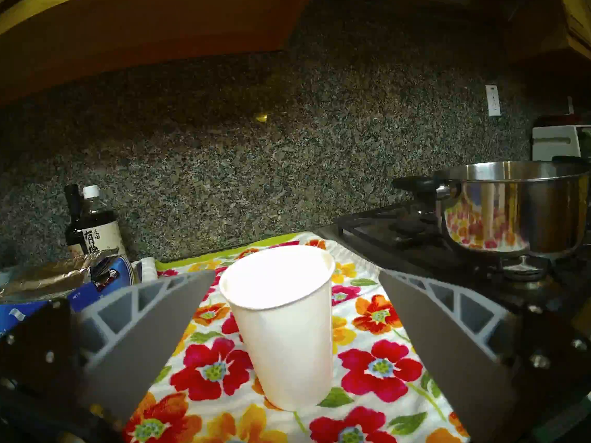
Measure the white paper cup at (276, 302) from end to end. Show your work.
True size ≈ 12.3 cm
Edges: (274, 404), (278, 247)
Apparent size = √((278 - 274)² + (404 - 247)²) = 157 px
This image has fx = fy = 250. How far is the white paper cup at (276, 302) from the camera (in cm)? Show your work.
Depth = focal length · true size / apparent size = 250 · 12.3 / 157 = 19.6 cm
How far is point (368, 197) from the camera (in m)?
0.706
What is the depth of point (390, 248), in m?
0.412
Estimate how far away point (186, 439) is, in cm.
15.1
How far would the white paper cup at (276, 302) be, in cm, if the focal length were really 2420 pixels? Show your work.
Depth = focal length · true size / apparent size = 2420 · 12.3 / 157 = 189.6 cm
